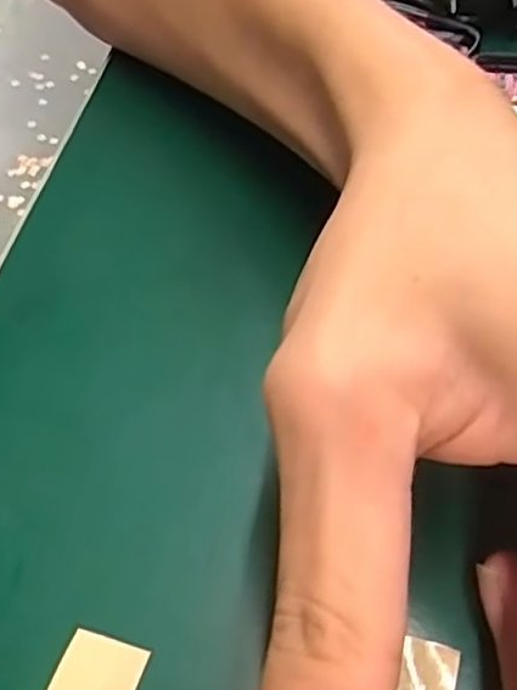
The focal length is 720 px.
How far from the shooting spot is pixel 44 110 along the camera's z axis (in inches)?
58.76

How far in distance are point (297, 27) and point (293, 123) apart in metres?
0.022

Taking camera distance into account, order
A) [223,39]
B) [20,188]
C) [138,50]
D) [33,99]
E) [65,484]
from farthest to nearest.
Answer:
[33,99] → [20,188] → [138,50] → [223,39] → [65,484]

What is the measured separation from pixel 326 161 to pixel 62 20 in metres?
1.644

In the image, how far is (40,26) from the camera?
64.66 inches

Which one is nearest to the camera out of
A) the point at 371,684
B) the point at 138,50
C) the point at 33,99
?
the point at 371,684

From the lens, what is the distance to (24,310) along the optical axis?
19.6cm

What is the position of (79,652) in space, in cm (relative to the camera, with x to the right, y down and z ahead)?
(-3.4, 5.9, 14.3)

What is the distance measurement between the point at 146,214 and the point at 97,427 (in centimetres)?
7.3

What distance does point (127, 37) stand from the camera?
0.805ft

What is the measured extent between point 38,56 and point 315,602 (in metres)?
1.723

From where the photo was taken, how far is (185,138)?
0.230 metres

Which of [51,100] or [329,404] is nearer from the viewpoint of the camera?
[329,404]

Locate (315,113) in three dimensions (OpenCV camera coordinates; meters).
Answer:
(0.013, -0.054, 0.166)

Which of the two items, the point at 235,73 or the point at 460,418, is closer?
the point at 460,418

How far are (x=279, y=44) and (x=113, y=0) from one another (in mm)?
88

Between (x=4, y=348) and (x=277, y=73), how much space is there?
98mm

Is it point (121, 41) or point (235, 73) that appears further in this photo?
point (121, 41)

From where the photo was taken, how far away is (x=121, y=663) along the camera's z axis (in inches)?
5.55

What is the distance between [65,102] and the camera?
153.5cm

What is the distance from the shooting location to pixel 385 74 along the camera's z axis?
151 mm

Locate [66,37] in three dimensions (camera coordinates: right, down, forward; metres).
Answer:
(-0.417, -0.673, 1.595)

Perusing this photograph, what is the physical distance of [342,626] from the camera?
101mm
